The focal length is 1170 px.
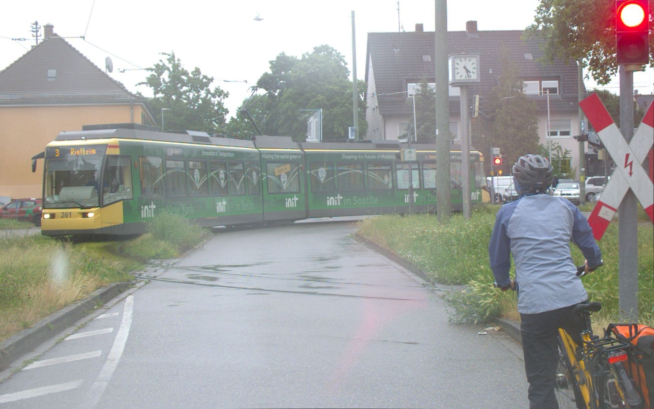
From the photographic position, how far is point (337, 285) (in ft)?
56.8

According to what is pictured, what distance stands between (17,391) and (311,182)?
38.0 meters

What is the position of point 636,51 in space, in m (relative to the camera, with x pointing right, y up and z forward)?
(10.22, 4.83, 38.26)

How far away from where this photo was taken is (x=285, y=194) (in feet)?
147

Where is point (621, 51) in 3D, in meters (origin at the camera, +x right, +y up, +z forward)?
(9.44, 4.69, 37.13)

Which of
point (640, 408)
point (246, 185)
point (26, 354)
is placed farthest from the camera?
point (246, 185)

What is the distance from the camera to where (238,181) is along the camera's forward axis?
1594 inches

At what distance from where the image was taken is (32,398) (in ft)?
28.1

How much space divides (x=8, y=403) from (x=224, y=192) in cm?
3092

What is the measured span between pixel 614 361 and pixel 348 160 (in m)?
42.6

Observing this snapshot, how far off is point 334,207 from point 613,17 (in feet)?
52.0

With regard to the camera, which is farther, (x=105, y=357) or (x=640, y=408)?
(x=105, y=357)

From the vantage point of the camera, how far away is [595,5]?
107ft

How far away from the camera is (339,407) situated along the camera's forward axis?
7940 mm

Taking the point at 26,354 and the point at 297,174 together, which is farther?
the point at 297,174

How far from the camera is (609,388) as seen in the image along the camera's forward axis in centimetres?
600

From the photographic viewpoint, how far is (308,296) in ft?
51.1

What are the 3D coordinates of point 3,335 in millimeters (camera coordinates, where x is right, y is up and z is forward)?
(-2930, -1222, 10653)

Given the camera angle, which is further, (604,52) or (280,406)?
(604,52)

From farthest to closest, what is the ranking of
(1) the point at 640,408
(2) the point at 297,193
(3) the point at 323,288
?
(2) the point at 297,193 > (3) the point at 323,288 > (1) the point at 640,408

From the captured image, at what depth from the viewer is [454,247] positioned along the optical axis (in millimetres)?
19674

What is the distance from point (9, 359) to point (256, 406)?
2.55 metres

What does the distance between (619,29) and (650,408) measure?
3576 cm
